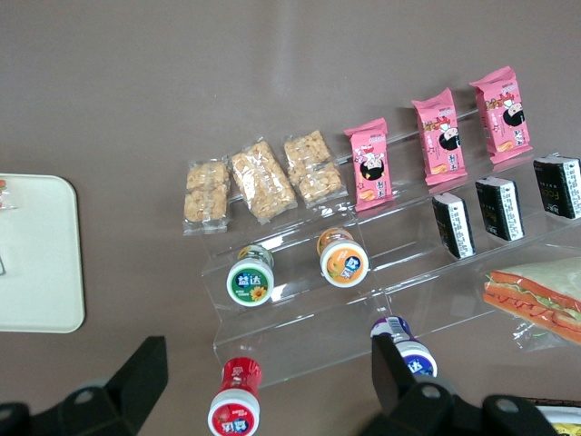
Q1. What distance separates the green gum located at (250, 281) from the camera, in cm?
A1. 40.8 centimetres

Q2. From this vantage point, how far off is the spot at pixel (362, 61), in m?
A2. 0.525 metres

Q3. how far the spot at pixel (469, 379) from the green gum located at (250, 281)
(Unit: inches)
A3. 18.8 inches

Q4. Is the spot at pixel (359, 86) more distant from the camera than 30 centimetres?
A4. Yes

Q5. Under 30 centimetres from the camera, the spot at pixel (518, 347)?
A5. No

